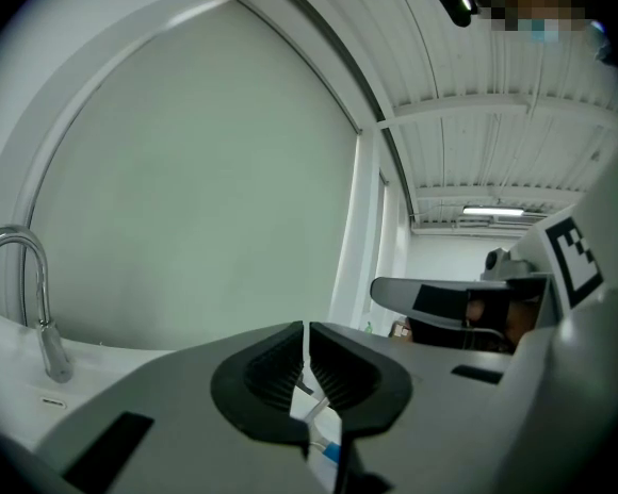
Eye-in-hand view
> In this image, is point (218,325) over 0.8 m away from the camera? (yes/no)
No.
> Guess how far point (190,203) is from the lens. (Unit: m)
0.458
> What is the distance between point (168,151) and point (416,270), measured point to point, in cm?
465.0
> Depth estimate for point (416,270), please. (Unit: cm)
364.9
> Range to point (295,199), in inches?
33.2
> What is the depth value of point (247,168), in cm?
61.1
